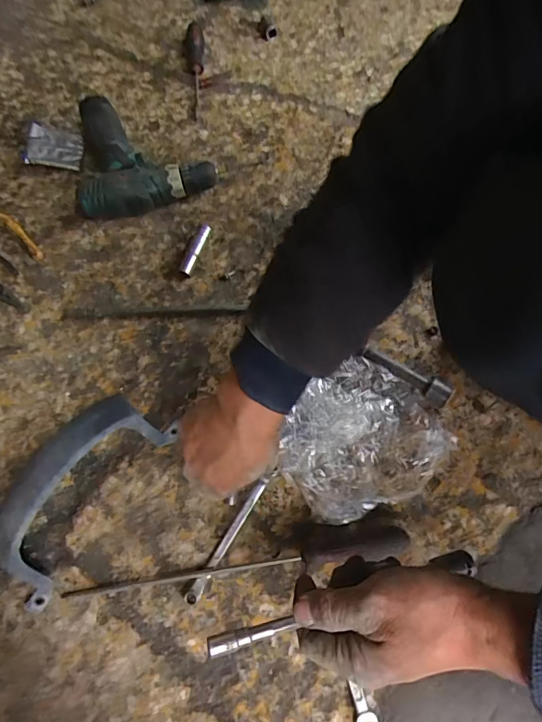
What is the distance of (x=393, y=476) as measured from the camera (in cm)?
46.4

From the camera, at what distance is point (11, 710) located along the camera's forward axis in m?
0.419

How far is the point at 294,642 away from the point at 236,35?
3.100ft

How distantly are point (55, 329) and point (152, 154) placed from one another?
317 millimetres

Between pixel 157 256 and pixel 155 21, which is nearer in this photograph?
pixel 157 256

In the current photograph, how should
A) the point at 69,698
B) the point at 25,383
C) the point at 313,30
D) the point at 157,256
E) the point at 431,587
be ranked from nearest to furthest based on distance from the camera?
1. the point at 431,587
2. the point at 69,698
3. the point at 25,383
4. the point at 157,256
5. the point at 313,30

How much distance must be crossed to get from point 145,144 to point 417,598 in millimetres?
709

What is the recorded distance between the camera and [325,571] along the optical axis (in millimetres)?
448

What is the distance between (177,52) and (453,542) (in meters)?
0.874

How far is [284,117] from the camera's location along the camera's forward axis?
707mm

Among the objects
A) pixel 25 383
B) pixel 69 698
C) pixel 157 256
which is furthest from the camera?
pixel 157 256

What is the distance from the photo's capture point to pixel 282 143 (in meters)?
0.679

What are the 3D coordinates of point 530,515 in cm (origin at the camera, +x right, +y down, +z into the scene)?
(27.4, 16.3, 46.1)

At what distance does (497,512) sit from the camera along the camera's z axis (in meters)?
0.464

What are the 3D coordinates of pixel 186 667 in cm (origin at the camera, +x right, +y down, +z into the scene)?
(-8.2, 29.8, 42.6)

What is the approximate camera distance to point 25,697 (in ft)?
1.386

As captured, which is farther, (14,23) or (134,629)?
(14,23)

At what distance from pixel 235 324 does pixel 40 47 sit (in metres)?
0.682

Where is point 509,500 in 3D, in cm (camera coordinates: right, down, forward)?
(25.5, 14.9, 46.8)

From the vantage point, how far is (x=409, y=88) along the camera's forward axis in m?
0.275

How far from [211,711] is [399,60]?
97.5 centimetres

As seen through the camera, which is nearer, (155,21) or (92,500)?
(92,500)

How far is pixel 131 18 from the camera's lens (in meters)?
0.813
